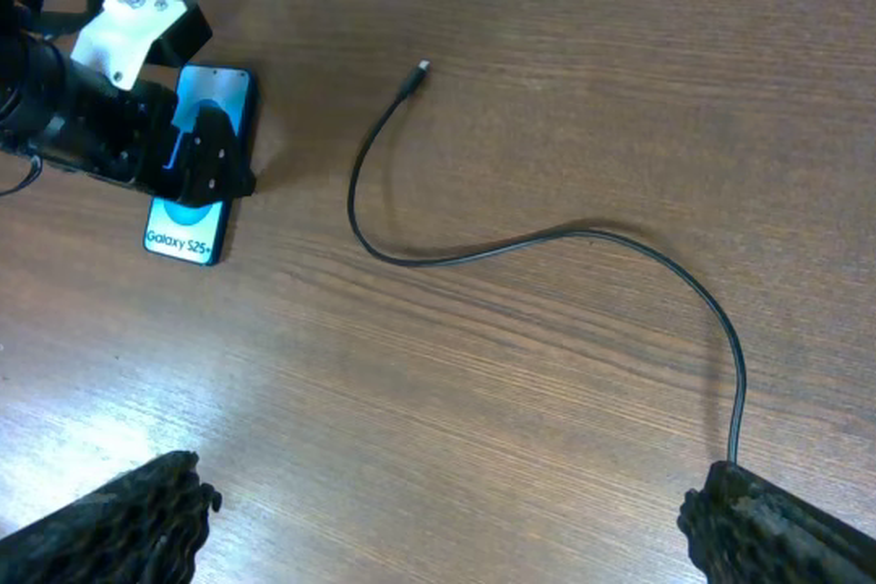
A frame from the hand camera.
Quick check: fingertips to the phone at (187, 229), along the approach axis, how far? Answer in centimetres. About 33.2 cm along the axis.
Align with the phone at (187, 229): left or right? It's left for the phone at (187, 229).
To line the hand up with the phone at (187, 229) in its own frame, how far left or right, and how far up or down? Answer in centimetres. You'd move 21.8 cm left and 6.0 cm down.
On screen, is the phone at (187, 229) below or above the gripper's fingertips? In the photo, the phone at (187, 229) is above the gripper's fingertips.
